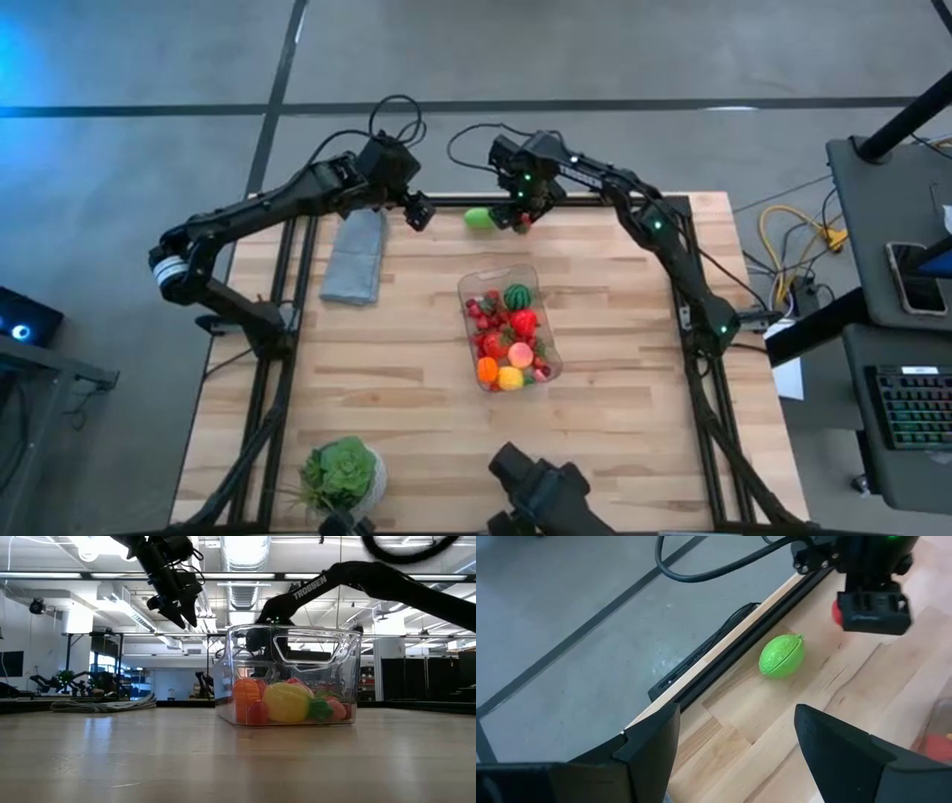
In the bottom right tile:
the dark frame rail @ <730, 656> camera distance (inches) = 13.4
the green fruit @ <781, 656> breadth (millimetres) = 57
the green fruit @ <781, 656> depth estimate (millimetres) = 300
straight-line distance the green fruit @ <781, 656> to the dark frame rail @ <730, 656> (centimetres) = 7.4
